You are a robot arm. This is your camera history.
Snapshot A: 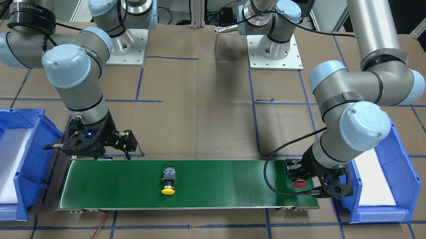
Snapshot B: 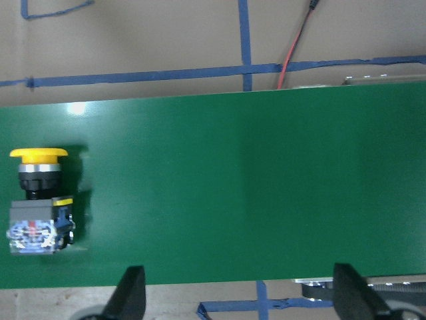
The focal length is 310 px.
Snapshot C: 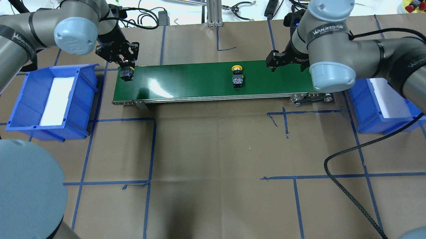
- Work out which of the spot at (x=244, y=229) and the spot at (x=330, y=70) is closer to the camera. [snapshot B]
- It looks like the spot at (x=244, y=229) is nearer.
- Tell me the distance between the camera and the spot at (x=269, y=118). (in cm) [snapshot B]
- 25.5cm, roughly.
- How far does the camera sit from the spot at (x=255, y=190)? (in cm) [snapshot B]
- The spot at (x=255, y=190) sits about 25.2cm away.
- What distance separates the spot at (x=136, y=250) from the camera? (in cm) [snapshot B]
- It's 25.1cm away.
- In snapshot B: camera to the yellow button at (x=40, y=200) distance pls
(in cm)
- About 23.3cm.
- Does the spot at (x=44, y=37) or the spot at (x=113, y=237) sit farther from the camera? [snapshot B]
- My answer is the spot at (x=44, y=37).
